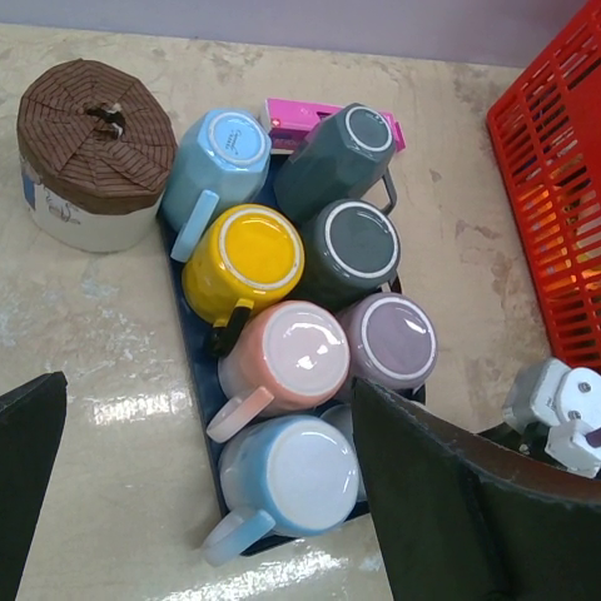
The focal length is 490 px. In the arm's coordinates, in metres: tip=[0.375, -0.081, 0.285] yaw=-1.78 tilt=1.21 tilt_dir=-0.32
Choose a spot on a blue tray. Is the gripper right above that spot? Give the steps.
Blue tray: at (195, 331)
Spot straight below the gripper: (124, 446)
Gap right in the image ≈ 0.056 m
Gap up in the image ≈ 0.100 m
Image right, in the arm's axes = (cos(yaw), sin(yaw)) = (cos(-1.78), sin(-1.78)) = (-0.208, -0.978)
Image up, in the arm's axes = (-sin(yaw), cos(yaw)) = (0.978, -0.208)
Move = gap right · image right + gap up · image up = 0.056 · (-0.208, -0.978) + 0.100 · (0.978, -0.208) = (0.086, -0.076) m
Goal = tip + move = (0.375, -0.081) + (0.086, -0.076) = (0.461, -0.157) m
Distance to move = √(0.086² + (-0.076)²) = 0.115 m
Lined up (within 0.02 m)? 0.115 ≥ 0.02, so no
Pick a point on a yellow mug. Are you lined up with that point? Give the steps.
Yellow mug: at (243, 268)
Spot straight below the gripper: (124, 446)
Gap right in the image ≈ 0.073 m
Gap up in the image ≈ 0.127 m
Image right, in the arm's axes = (cos(yaw), sin(yaw)) = (cos(-1.78), sin(-1.78)) = (-0.208, -0.978)
Image up, in the arm's axes = (-sin(yaw), cos(yaw)) = (0.978, -0.208)
Move = gap right · image right + gap up · image up = 0.073 · (-0.208, -0.978) + 0.127 · (0.978, -0.208) = (0.109, -0.098) m
Goal = tip + move = (0.375, -0.081) + (0.109, -0.098) = (0.484, -0.179) m
Distance to move = √(0.109² + (-0.098)²) = 0.147 m
Lined up (within 0.02 m)? 0.147 ≥ 0.02, so no
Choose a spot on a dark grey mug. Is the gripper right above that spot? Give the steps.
Dark grey mug: at (352, 243)
Spot straight below the gripper: (124, 446)
Gap right in the image ≈ 0.170 m
Gap up in the image ≈ 0.163 m
Image right, in the arm's axes = (cos(yaw), sin(yaw)) = (cos(-1.78), sin(-1.78)) = (-0.208, -0.978)
Image up, in the arm's axes = (-sin(yaw), cos(yaw)) = (0.978, -0.208)
Move = gap right · image right + gap up · image up = 0.170 · (-0.208, -0.978) + 0.163 · (0.978, -0.208) = (0.124, -0.200) m
Goal = tip + move = (0.375, -0.081) + (0.124, -0.200) = (0.499, -0.281) m
Distance to move = √(0.124² + (-0.200)²) = 0.235 m
Lined up (within 0.02 m)? 0.235 ≥ 0.02, so no
